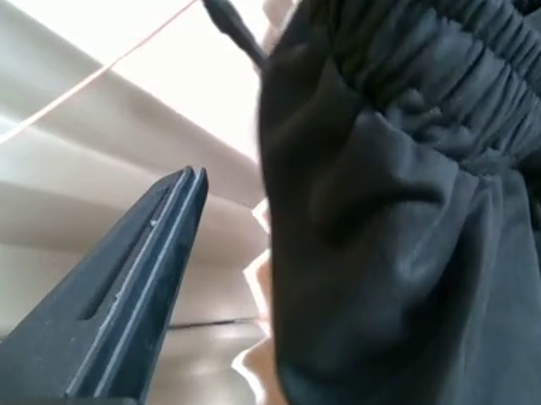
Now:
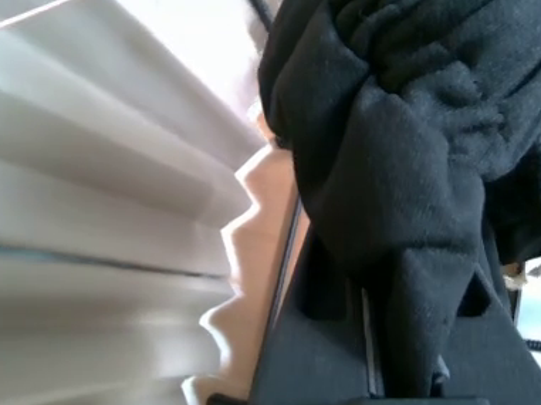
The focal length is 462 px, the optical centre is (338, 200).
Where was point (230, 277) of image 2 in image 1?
[259, 317]
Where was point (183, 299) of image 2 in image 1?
[213, 348]
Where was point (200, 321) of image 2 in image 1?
[233, 365]
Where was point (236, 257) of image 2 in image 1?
[263, 296]
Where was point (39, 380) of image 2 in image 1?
out of view
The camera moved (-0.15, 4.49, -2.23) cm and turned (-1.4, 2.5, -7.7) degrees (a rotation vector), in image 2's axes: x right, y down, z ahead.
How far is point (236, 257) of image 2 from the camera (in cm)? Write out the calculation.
Same point in image 1: (263, 296)
Lens distortion: small
Without the rotation = (263, 296) rotated by (1.4, -2.5, 7.7) degrees = (231, 273)
Parallax in y = 273 − 257 = 16 px
Pixels from centre = 273 − 200 = 73 px
Depth = (focal length × move down − pixels from centre × move ahead) / parallax = (462 × 4.49 − 73 × (-2.23)) / 16 = (2074.38 − (-162.79)) / 16 = 2237.17 / 16 = 139.8 cm
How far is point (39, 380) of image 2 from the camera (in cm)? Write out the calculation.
Same point in image 1: out of view, so can't triangulate
Depth by eye ≈ 69.2 cm
